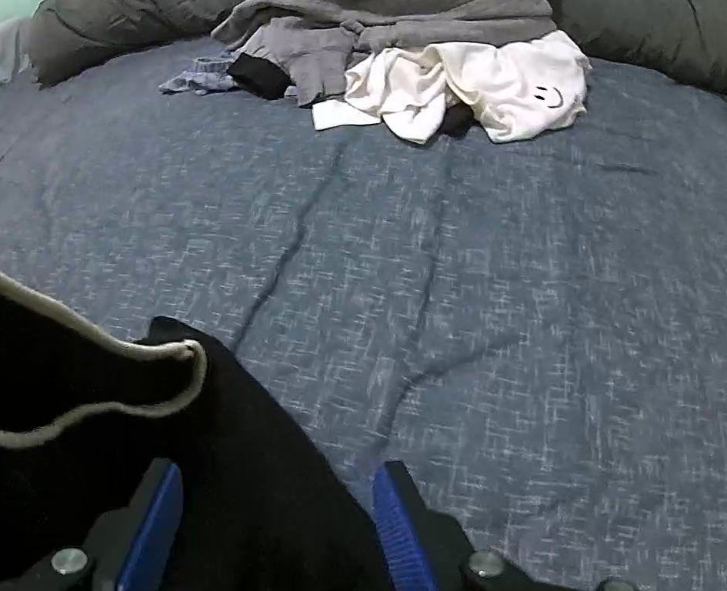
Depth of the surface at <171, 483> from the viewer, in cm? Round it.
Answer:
10 cm.
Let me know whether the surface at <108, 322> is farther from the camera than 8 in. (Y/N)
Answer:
Y.
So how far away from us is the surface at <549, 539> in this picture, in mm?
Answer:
212 mm.
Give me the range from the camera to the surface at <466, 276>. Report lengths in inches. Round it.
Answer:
13 in.
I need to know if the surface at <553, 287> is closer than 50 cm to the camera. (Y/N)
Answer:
Y.
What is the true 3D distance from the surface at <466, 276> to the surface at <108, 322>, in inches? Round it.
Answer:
10 in.
